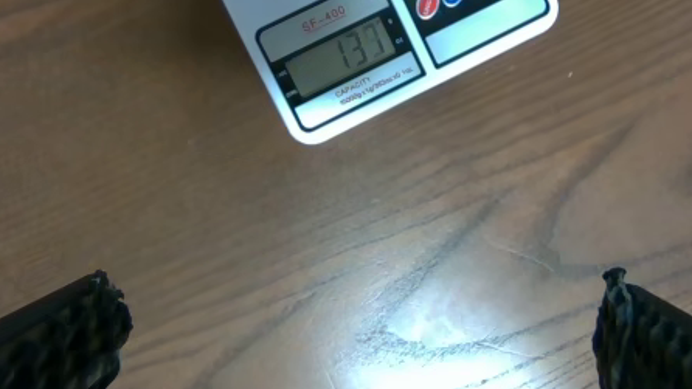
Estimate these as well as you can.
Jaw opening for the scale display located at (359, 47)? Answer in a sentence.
From the image, the width of the scale display located at (359, 47) is estimated at 1.9 cm.

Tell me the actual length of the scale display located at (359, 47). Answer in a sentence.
The actual length of the scale display located at (359, 47) is close to 5.2 cm.

